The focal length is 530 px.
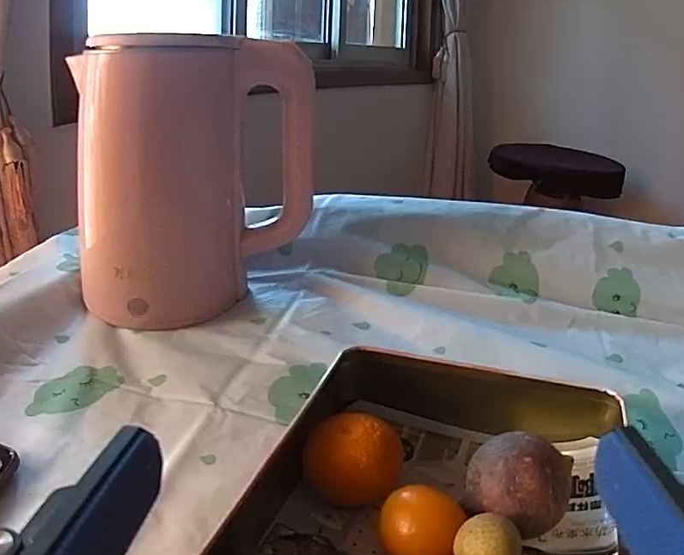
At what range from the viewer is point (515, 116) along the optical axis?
2.433 metres

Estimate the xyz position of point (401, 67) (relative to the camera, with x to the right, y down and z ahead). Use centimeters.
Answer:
(24.5, -89.6, 210.6)

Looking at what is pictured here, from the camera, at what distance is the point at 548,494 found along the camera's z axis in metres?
0.188

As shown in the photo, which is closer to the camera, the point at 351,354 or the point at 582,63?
the point at 351,354

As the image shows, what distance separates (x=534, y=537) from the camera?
19.3 centimetres

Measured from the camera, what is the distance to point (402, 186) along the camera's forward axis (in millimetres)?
2278

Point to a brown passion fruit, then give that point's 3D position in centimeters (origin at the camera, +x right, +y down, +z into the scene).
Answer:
(518,484), at (6.9, 8.3, 18.9)

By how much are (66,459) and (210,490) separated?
0.087 metres

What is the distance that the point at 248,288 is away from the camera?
44.6cm

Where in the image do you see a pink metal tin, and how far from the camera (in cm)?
(461,377), 25.5 cm

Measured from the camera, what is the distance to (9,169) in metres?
0.750

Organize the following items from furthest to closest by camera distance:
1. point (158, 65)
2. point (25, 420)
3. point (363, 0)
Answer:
point (363, 0)
point (158, 65)
point (25, 420)

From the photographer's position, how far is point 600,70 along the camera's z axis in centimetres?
214.4

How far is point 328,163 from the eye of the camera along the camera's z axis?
179.0 cm

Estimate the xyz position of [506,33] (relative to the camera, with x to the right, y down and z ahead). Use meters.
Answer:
(0.798, -1.216, 2.312)

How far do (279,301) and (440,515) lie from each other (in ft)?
0.862

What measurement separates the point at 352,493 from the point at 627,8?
101.50 inches

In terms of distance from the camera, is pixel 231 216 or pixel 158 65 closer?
pixel 158 65

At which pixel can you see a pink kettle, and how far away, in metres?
[177, 184], 0.354 metres

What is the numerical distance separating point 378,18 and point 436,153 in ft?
2.245
